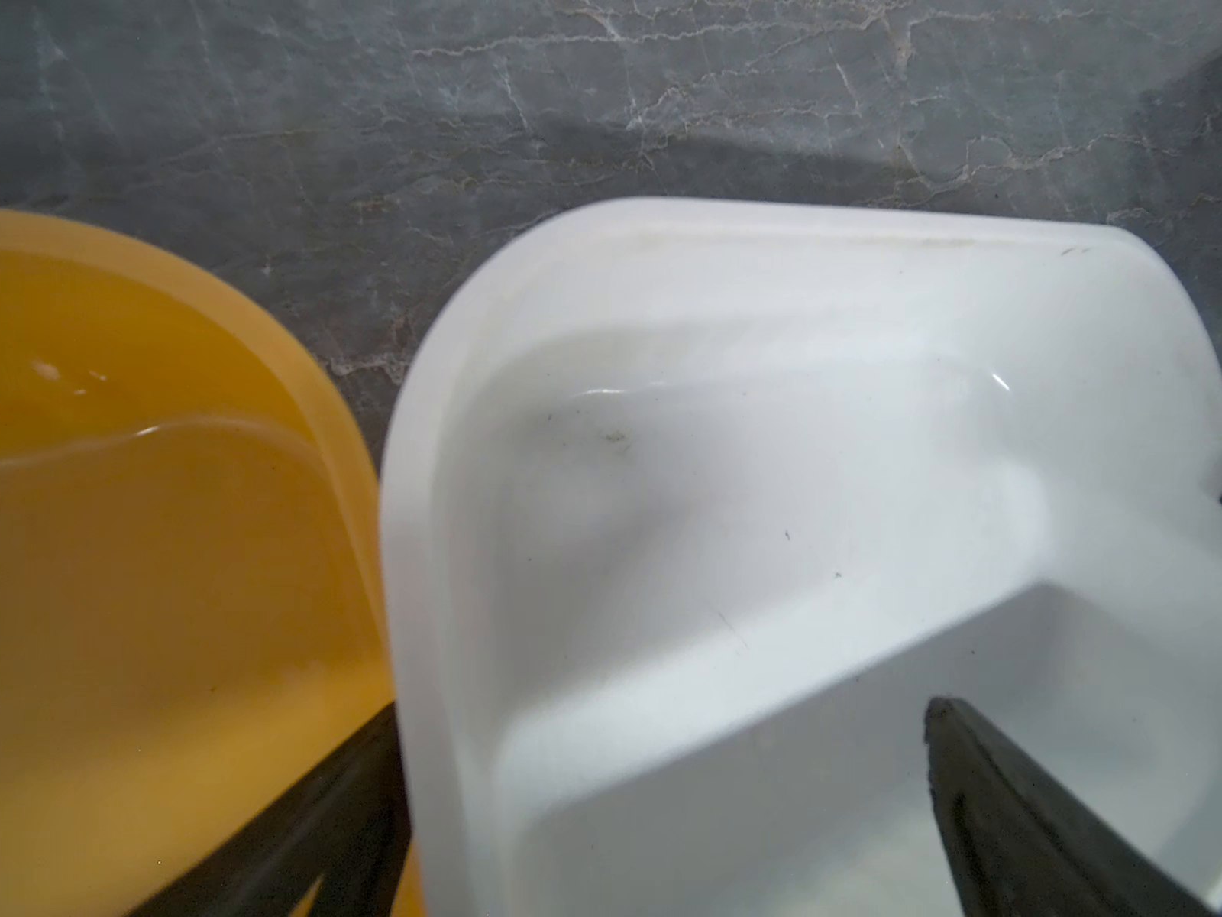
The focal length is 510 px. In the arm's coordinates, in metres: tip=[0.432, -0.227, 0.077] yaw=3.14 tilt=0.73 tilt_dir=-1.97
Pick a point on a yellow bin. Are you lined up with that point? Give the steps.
Yellow bin: at (159, 628)
Going straight down, the gripper lands at: (601, 668)
Offset right in the image: about -0.105 m
Offset up in the image: about 0.016 m
Image right, in the arm's axes = (cos(yaw), sin(yaw)) = (cos(3.14), sin(3.14)) = (-1.000, 0.002)
Image up, in the arm's axes = (-sin(yaw), cos(yaw)) = (-0.002, -1.000)
Move = offset right * image right + offset up * image up = -0.105 * (-1.000, 0.002) + 0.016 * (-0.002, -1.000) = (0.105, -0.016) m
New position = tip + move = (0.432, -0.227) + (0.105, -0.016) = (0.537, -0.243) m
Length of the move = sqrt(0.105^2 + (-0.016)^2) = 0.106 m
Lined up (within 0.02 m)? 0.106 >= 0.02, so no
